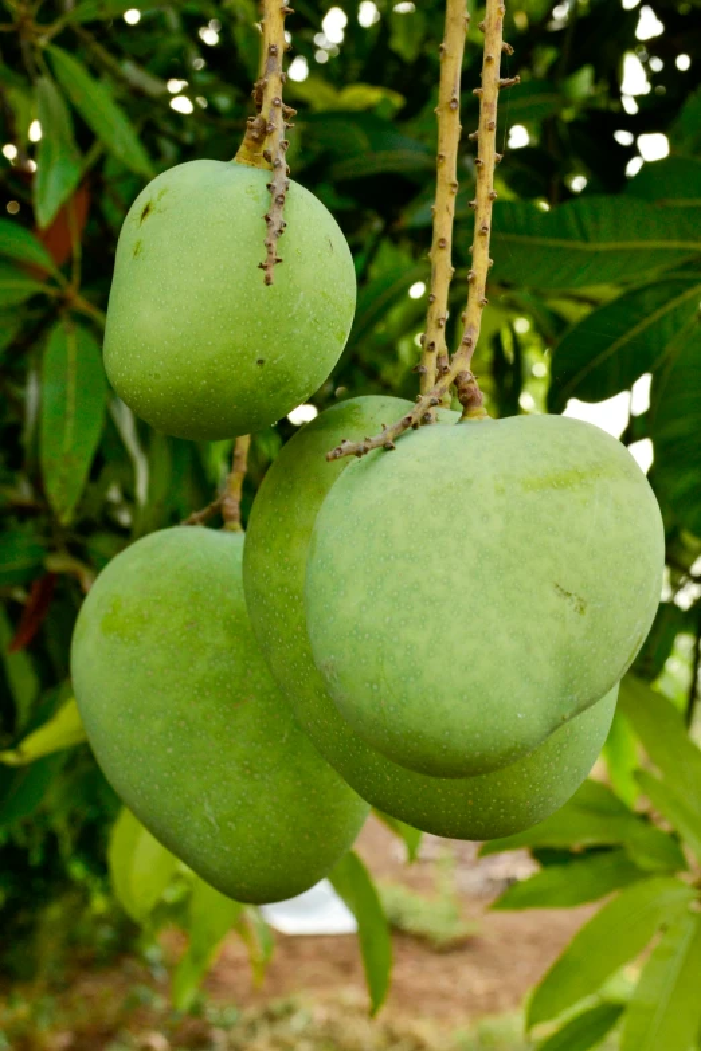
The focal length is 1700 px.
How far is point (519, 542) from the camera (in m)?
0.406
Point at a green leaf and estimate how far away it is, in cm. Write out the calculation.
Location: (70, 414)
Opposite edges: (65, 521), (73, 322)
Apparent span = sqrt((73 - 65)^2 + (521 - 322)^2) = 199 px
Physical span ≈ 8.5 cm
Distance from the camera = focal length * physical span / apparent span = 1700 * 8.5 / 199 = 72.6 cm
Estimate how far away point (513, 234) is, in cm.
63.4
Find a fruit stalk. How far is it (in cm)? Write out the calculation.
Location: (235, 485)
Opposite edges: (228, 529), (243, 435)
Apparent span = sqrt((243 - 228)^2 + (529 - 435)^2) = 95 px
Physical span ≈ 3.2 cm
Distance from the camera = focal length * physical span / apparent span = 1700 * 3.2 / 95 = 57.3 cm
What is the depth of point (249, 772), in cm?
52.1
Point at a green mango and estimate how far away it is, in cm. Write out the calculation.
Location: (308, 687)
Opposite edges: (263, 482), (501, 832)
Apparent span = sqrt((501 - 263)^2 + (832 - 482)^2) = 423 px
Physical span ≈ 11.6 cm
Distance from the camera = focal length * physical span / apparent span = 1700 * 11.6 / 423 = 46.6 cm
